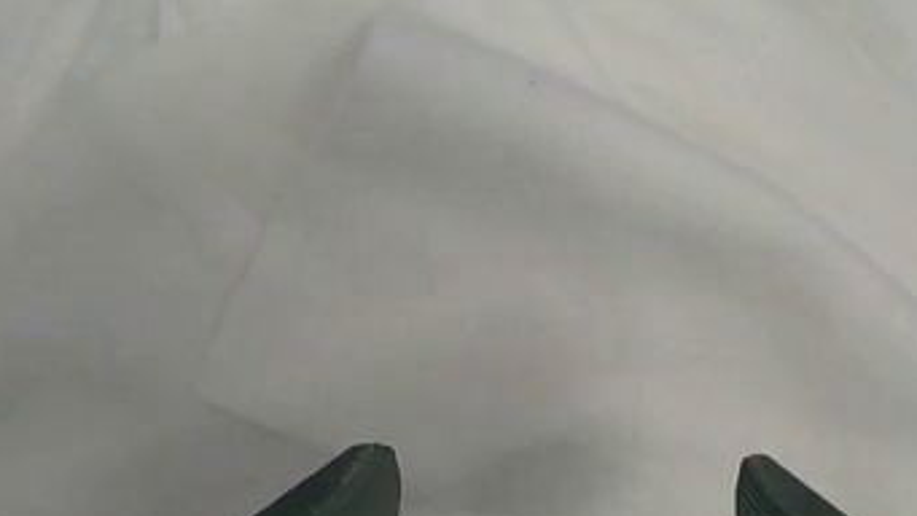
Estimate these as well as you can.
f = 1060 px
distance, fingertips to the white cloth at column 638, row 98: 8.5 centimeters
